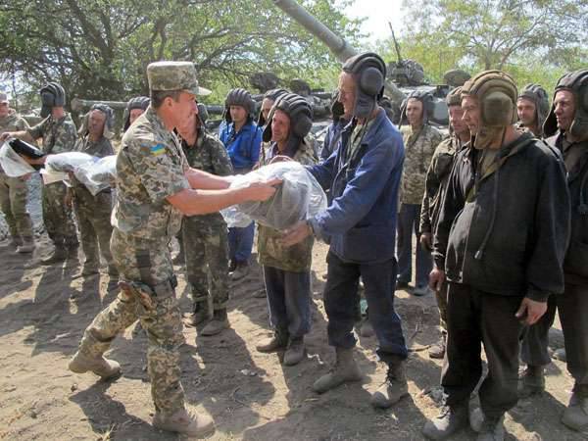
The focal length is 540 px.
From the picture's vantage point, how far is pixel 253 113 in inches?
249

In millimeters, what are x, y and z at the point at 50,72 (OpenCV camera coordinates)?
(-8030, -4896, 17797)

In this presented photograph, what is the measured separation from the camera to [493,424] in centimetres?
310

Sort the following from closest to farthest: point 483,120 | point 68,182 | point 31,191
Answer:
1. point 483,120
2. point 68,182
3. point 31,191

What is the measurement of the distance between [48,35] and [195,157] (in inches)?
576

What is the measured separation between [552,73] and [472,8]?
886cm

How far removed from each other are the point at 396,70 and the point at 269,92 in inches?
277

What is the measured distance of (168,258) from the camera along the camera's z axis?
3.40 meters

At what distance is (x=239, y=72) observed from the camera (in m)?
18.6

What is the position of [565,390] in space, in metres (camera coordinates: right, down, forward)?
(1.92, 1.20, 3.81)

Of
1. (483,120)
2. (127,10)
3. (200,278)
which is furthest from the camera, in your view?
(127,10)

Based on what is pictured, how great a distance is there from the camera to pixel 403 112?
5938 mm

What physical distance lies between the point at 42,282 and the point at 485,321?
17.2 feet

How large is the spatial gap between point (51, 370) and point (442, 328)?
10.1 feet

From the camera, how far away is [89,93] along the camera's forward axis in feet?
58.1

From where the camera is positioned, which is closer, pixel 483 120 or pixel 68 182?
pixel 483 120

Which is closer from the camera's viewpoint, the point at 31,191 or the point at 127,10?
the point at 31,191

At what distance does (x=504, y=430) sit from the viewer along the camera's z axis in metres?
3.26

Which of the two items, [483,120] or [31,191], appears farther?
[31,191]

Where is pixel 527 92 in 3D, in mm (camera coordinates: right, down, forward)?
(1923, -1052, 4441)

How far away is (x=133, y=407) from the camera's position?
3.69 meters

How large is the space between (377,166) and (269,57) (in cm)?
1609

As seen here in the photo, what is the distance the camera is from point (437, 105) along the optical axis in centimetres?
987
